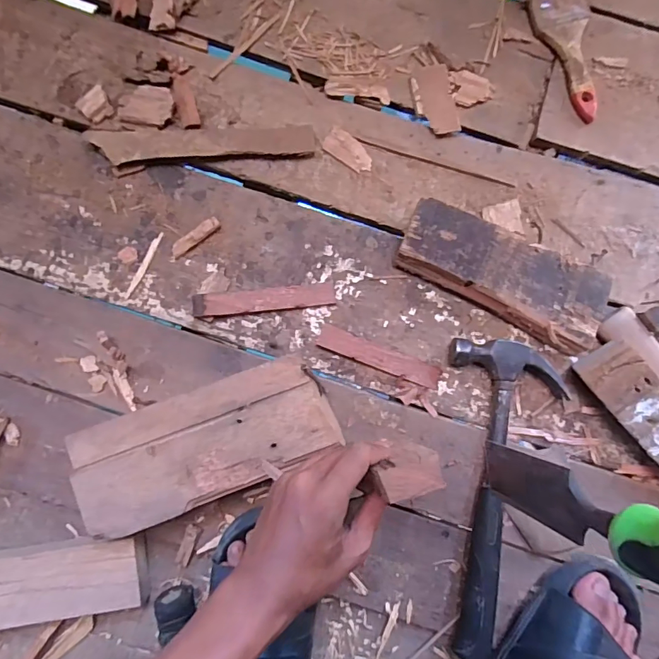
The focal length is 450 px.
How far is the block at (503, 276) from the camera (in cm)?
49.0
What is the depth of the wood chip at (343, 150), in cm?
52.1
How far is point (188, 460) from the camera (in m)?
0.42
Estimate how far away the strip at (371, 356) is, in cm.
48.8
